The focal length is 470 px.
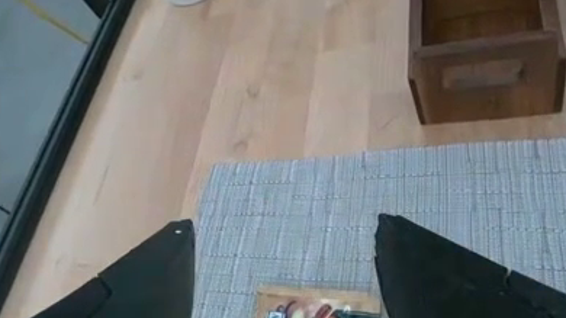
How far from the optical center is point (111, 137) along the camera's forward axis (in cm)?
43.4

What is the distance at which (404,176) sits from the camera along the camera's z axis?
29.9 centimetres

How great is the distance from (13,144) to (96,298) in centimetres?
234.5

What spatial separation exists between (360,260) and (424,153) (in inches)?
3.08

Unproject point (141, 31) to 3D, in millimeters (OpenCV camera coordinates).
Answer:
(-159, -143, 509)

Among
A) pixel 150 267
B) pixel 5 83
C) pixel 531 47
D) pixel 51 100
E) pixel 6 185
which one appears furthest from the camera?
pixel 5 83

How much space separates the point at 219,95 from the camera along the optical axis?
0.405 metres

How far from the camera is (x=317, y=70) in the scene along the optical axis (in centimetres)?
37.5

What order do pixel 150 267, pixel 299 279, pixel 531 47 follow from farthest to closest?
pixel 299 279 → pixel 531 47 → pixel 150 267

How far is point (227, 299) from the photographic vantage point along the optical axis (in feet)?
0.991

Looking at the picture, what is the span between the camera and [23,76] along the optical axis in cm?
237.2

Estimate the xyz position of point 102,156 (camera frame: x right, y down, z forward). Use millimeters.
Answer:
(-170, -3, 426)

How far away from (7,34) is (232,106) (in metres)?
2.960

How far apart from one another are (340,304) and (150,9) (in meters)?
0.406

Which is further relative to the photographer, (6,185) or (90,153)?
(6,185)

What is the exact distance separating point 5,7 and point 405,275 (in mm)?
3594

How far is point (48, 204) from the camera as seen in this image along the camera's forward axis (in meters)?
0.422

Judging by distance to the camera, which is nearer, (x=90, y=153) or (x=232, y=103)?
(x=232, y=103)

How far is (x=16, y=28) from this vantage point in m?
2.717

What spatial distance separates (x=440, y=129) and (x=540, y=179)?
0.207 ft

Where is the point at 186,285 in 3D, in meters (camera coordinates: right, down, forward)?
(-0.019, 0.025, 0.092)

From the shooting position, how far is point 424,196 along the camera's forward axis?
0.288 meters

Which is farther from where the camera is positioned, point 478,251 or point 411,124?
point 411,124
